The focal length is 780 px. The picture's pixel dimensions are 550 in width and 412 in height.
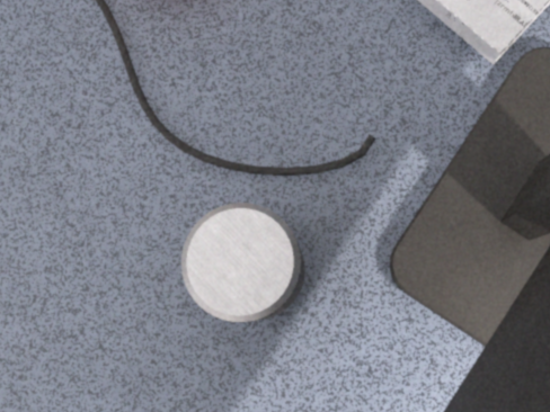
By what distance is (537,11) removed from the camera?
57.4 centimetres

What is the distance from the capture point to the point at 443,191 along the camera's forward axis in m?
0.577

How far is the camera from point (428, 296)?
0.567 meters

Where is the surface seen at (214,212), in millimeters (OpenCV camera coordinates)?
(-37, 4, 486)

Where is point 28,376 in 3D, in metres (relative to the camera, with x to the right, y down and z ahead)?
(-0.183, 0.127, 0.589)

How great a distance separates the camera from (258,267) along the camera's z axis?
0.478 m

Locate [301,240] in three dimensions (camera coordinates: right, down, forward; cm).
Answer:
(2.0, 2.6, 58.9)

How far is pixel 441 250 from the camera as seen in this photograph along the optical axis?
1.874 ft

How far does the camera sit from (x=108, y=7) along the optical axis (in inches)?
24.38

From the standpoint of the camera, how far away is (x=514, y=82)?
0.584 metres

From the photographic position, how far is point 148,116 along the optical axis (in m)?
0.604

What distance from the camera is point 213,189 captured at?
0.599m
